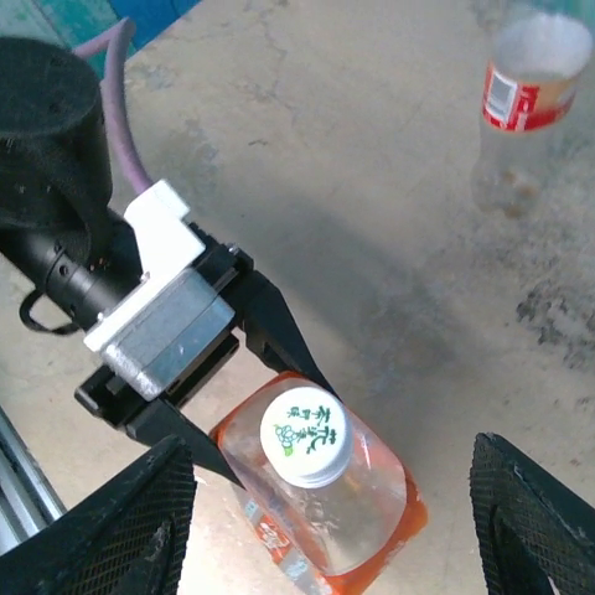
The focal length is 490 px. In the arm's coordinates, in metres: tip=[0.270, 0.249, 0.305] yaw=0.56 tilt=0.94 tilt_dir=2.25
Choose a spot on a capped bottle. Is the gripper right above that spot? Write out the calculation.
Capped bottle: at (337, 496)
Spot straight below the gripper: (379, 493)
Gap right in the picture ≈ -0.016 m
Gap up in the picture ≈ -0.002 m
Picture right, in the arm's axes = (cos(yaw), sin(yaw)) = (cos(0.56), sin(0.56)) = (0.847, 0.531)
Picture up, in the arm's axes = (-sin(yaw), cos(yaw)) = (-0.531, 0.847)
Move = gap right × picture right + gap up × picture up = -0.016 × (0.847, 0.531) + (-0.002) × (-0.531, 0.847) = (-0.012, -0.010) m
Target = tip + move = (0.270, 0.249) + (-0.012, -0.010) = (0.258, 0.239) m
Length of the move = √((-0.012)² + (-0.010)²) = 0.016 m
Lined up (within 0.02 m)? 0.016 < 0.02, so yes
